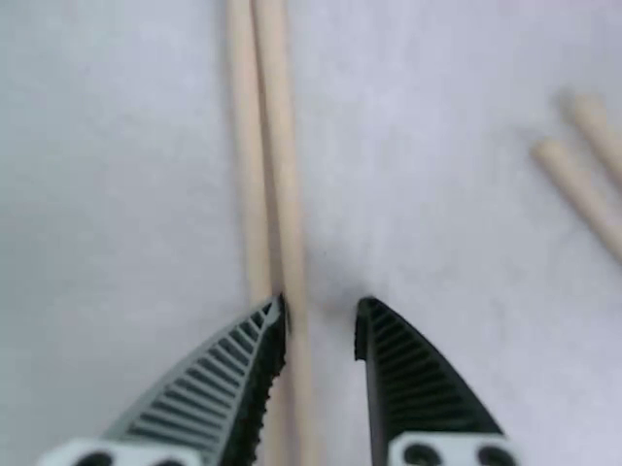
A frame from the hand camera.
In this image, is the point at (493,79) over 20 centimetres away from the camera? Return a boolean.
Answer: false
In this image, is the point at (147,251) over 8.7 centimetres away from the camera? Return a boolean.
Answer: true
In this image, is the point at (503,392) over 20 centimetres away from the camera? Return a boolean.
Answer: false
In this image, is the point at (504,69) over 7 centimetres away from the camera? Return a boolean.
Answer: true
In this image, is the point at (209,42) over 6 centimetres away from the camera? Return a boolean.
Answer: true
In this image, is the point at (479,55) over 6 centimetres away from the camera? Return a boolean.
Answer: true
